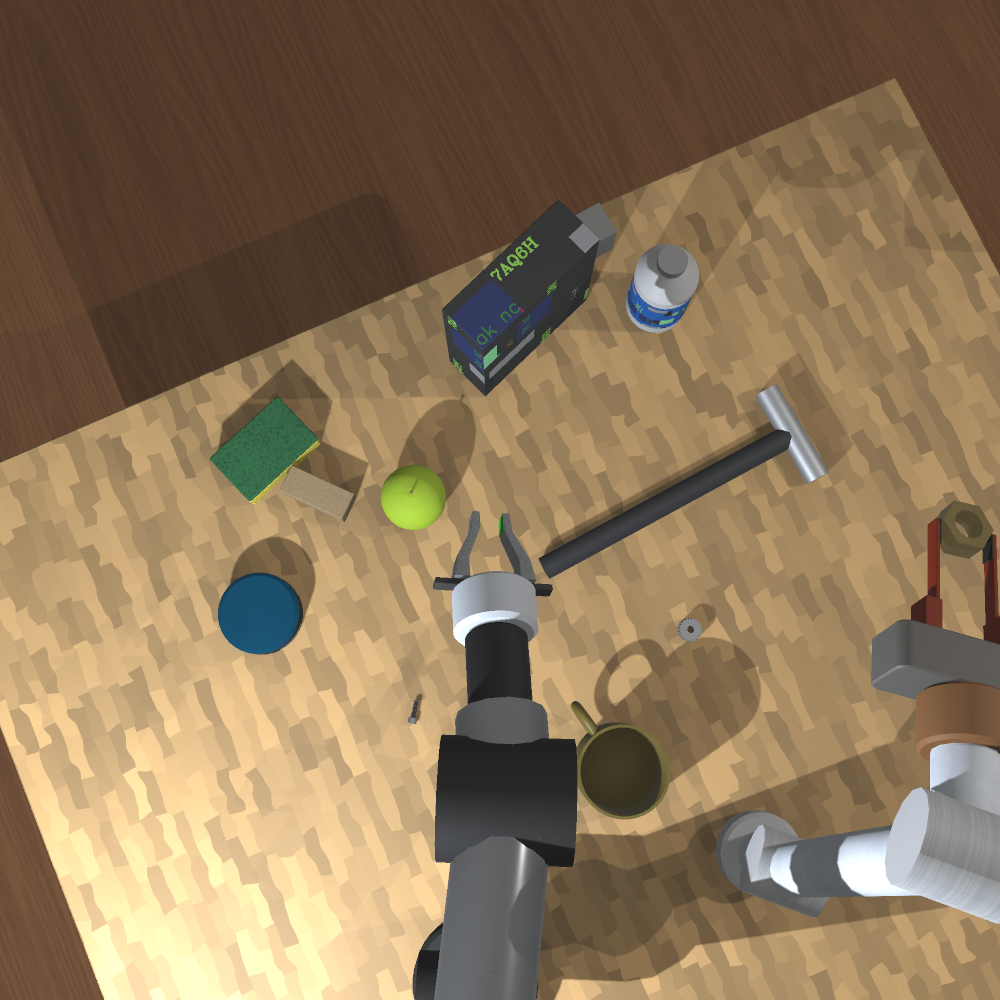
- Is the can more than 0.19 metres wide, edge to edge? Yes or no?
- no
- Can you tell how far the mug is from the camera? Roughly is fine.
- Approximately 1.3 metres.
